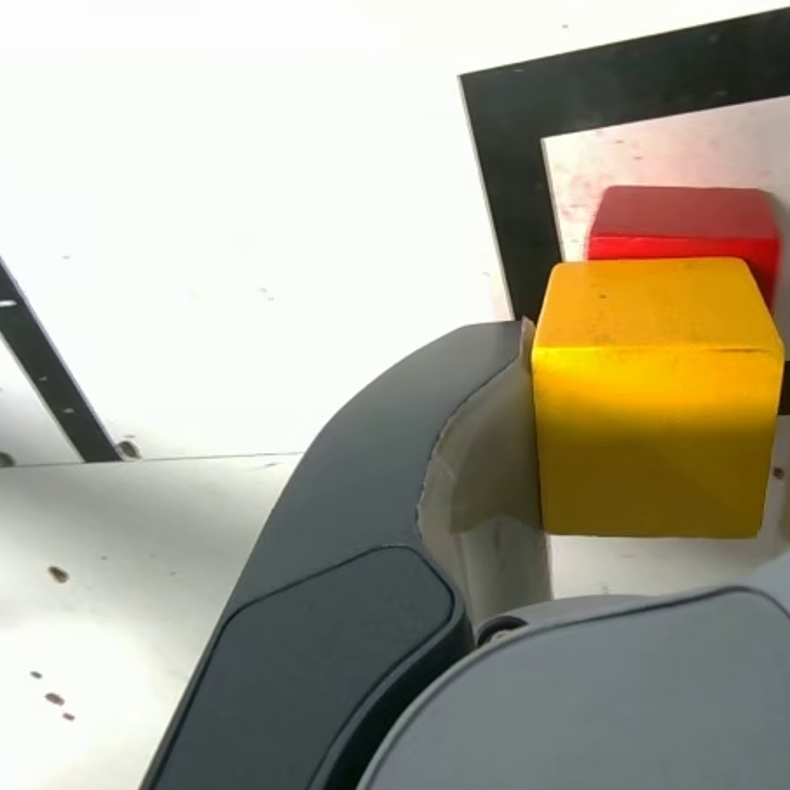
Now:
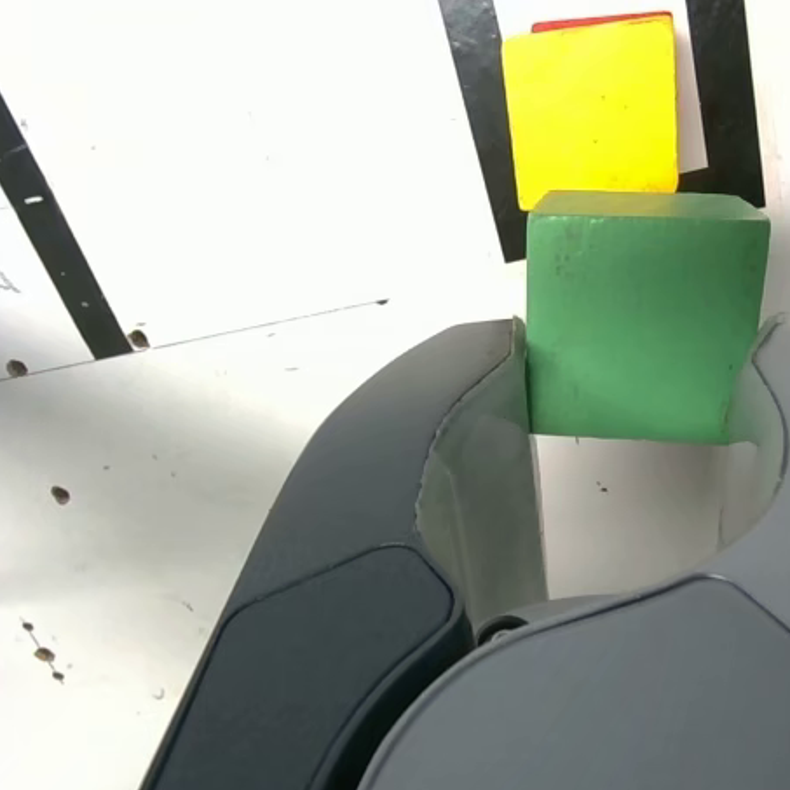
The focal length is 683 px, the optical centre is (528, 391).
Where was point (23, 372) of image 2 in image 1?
[10, 463]
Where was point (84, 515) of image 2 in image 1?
[84, 595]
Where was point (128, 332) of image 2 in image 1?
[116, 441]
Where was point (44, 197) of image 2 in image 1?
[18, 302]
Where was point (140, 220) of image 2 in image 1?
[123, 336]
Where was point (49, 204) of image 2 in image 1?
[23, 310]
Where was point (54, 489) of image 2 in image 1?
[52, 569]
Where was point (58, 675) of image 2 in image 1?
[68, 716]
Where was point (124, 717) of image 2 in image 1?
[134, 758]
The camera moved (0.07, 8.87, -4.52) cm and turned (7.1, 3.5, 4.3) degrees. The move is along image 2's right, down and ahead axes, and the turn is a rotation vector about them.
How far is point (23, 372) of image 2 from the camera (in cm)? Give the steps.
Match in image 1: (10, 463)
Lens distortion: small
Without the rotation = (10, 463) rotated by (-7.1, -3.5, -4.3) degrees = (-63, 600)
Parallax in y = 600 - 372 = 228 px
Pixels from centre = 600 - 391 = 209 px
Depth = (focal length * move down - pixels from centre * move ahead) / parallax = (683 * 8.87 - 209 * (-4.52)) / 228 = (6058.21 - (-944.68)) / 228 = 7002.89 / 228 = 30.7 cm
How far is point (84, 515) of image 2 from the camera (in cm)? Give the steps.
Match in image 1: (84, 595)
Lens distortion: small
Without the rotation = (84, 595) rotated by (-7.1, -3.5, -4.3) degrees = (19, 741)
Parallax in y = 741 - 515 = 226 px
Pixels from centre = 741 - 391 = 350 px
Depth = (focal length * move down - pixels from centre * move ahead) / parallax = (683 * 8.87 - 350 * (-4.52)) / 226 = (6058.21 - (-1582)) / 226 = 7640.21 / 226 = 33.8 cm
